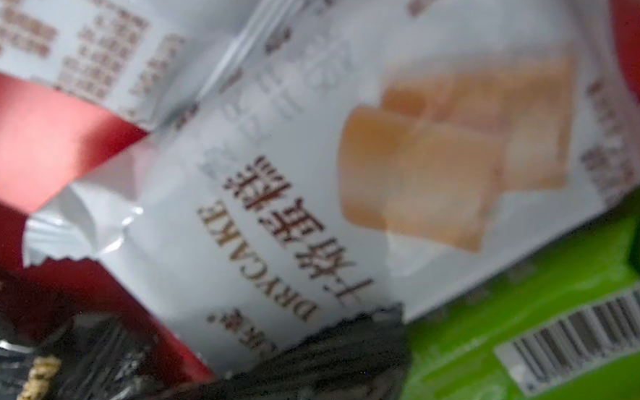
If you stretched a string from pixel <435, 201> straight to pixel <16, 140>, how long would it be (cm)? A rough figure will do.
7 centimetres
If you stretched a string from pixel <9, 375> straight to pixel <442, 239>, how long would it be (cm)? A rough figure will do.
8 centimetres
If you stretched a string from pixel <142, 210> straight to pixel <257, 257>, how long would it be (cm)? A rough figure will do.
2 centimetres
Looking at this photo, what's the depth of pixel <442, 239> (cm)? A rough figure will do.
8 centimetres
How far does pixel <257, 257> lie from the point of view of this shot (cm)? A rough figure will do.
8 centimetres
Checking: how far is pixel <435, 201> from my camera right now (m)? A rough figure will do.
0.07 metres
